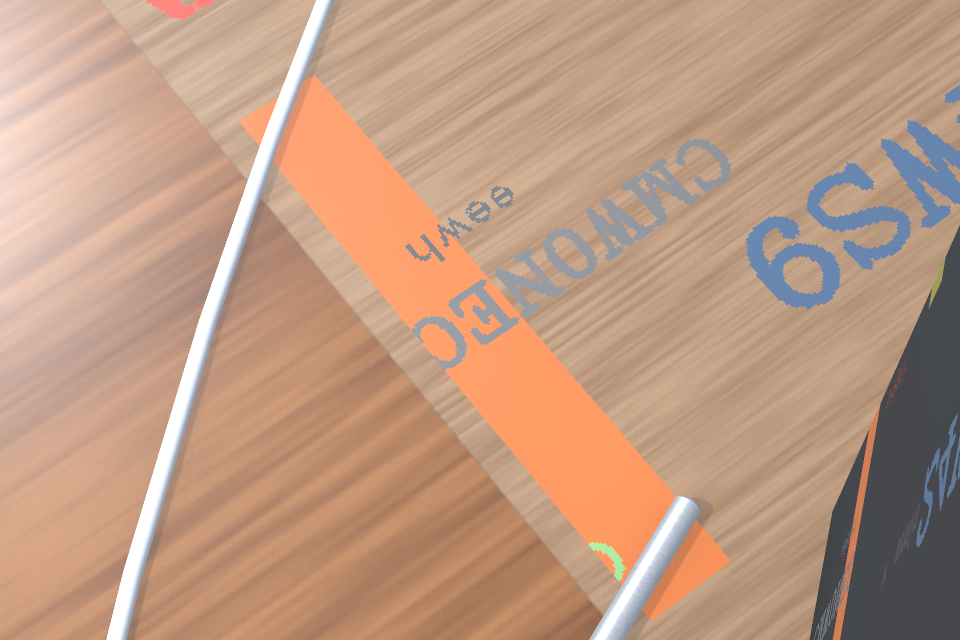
I'm checking: point column 921, row 380 further than 55cm from the camera?
Answer: No.
I'm checking: point column 775, row 511 further than 60cm from the camera?
Answer: No.
I'm checking: point column 40, row 90 further than 77cm from the camera?
Answer: No.
I'm checking: point column 356, row 481 further than 82cm from the camera?
Answer: No.
